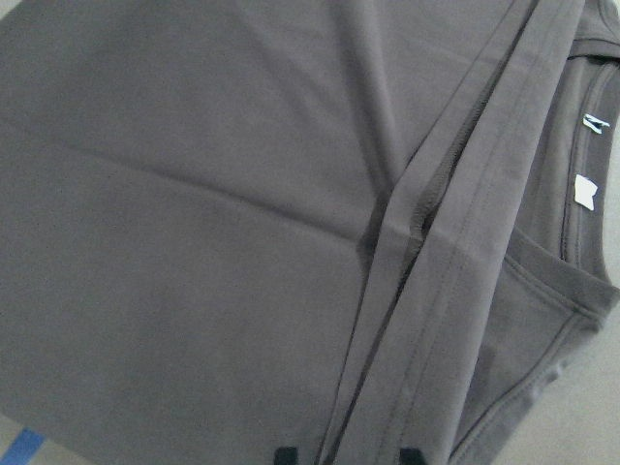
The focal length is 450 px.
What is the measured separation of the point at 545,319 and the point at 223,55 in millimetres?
222

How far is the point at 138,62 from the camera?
247 mm

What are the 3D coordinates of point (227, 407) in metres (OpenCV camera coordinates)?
(-0.034, 0.071, 0.182)

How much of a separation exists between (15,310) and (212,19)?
0.19 m

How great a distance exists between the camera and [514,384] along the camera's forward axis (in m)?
0.20

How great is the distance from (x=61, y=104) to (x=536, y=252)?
0.26 meters

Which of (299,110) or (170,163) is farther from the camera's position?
(299,110)

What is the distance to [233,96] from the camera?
24.6 centimetres

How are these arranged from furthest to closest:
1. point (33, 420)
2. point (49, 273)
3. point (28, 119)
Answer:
point (28, 119) → point (49, 273) → point (33, 420)

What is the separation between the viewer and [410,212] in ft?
0.75

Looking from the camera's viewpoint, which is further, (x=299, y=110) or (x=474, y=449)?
(x=299, y=110)

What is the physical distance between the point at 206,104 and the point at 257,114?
28 mm

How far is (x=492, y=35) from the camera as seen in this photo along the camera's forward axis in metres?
0.30

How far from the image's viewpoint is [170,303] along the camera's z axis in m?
0.20

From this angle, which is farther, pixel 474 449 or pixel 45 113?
pixel 45 113

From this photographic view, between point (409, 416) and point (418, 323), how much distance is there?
0.04 meters

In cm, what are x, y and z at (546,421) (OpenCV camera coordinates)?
(10.4, 8.4, 19.7)

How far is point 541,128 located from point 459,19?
0.308 feet

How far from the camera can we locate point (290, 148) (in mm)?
238

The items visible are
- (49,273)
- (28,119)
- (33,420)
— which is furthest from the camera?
(28,119)

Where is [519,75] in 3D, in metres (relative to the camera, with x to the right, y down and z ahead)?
(0.131, -0.098, 0.281)

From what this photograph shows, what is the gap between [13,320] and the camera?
184 millimetres

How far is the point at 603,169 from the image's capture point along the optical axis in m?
0.26
